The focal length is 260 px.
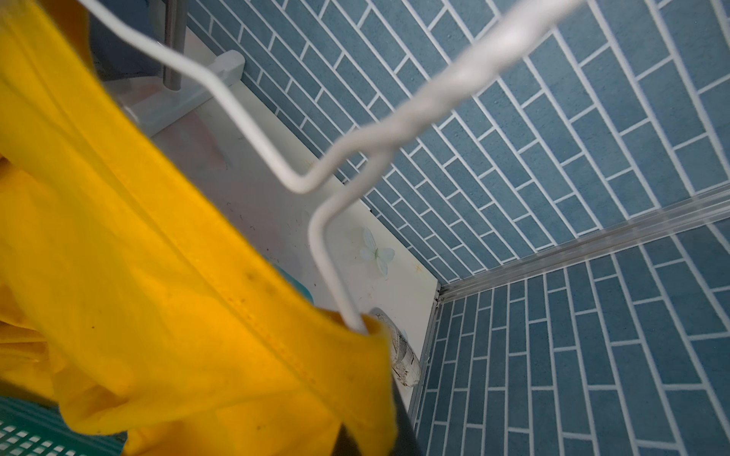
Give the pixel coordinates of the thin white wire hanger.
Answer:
(320, 246)

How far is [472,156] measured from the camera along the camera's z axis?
0.512 m

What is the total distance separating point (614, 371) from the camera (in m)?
0.379

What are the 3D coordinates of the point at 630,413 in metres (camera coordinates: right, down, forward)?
(0.348, 0.219, 0.339)

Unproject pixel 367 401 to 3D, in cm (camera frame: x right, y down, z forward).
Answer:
(0.0, 4.3, 7.2)

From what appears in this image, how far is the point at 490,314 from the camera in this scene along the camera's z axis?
0.603 metres

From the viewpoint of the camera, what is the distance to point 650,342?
372 millimetres

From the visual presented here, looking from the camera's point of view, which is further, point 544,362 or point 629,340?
point 544,362

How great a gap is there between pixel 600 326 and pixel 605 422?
0.141 meters

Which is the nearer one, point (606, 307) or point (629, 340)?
point (629, 340)

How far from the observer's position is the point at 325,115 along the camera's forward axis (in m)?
0.580

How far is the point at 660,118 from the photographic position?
1.229ft

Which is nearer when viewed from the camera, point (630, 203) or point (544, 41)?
point (544, 41)

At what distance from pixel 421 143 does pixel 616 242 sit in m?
0.405

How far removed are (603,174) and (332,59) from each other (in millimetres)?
531

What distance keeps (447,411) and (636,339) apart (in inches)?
13.32

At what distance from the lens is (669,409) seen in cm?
31.7

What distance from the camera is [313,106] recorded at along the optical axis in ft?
1.893
